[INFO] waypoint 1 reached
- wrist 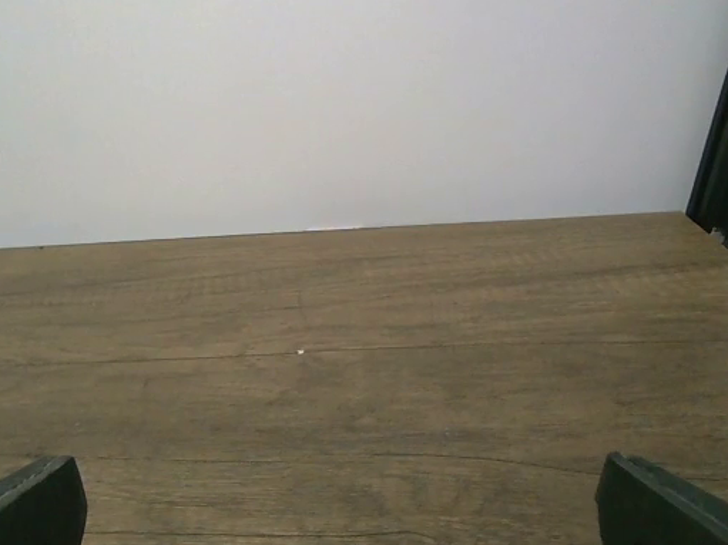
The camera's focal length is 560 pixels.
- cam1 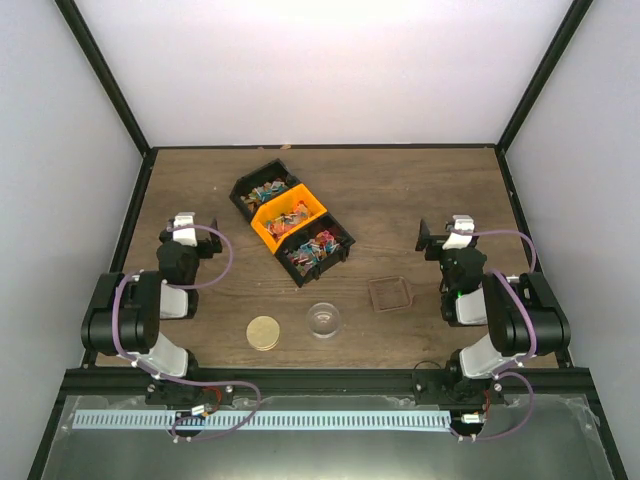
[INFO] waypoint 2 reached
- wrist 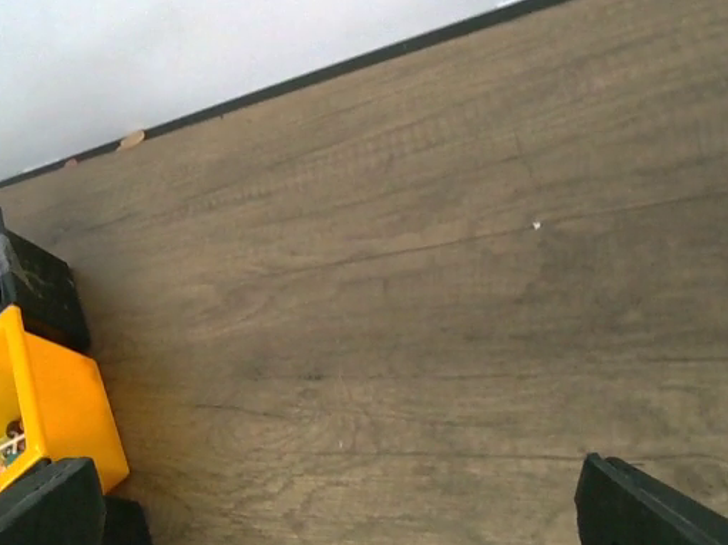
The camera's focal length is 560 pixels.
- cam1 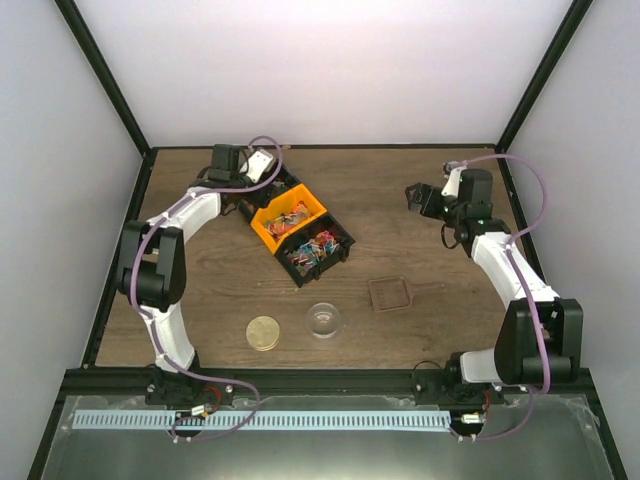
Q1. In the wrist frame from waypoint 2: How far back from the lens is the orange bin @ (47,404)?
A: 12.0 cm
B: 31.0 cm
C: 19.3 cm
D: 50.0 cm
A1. B

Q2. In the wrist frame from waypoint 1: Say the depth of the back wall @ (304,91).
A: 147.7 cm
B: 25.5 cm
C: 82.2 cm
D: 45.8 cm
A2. D

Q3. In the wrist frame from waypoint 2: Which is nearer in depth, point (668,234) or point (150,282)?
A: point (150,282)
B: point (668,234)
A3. B

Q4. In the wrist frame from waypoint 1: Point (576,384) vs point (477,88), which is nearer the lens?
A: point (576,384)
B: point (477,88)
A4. A

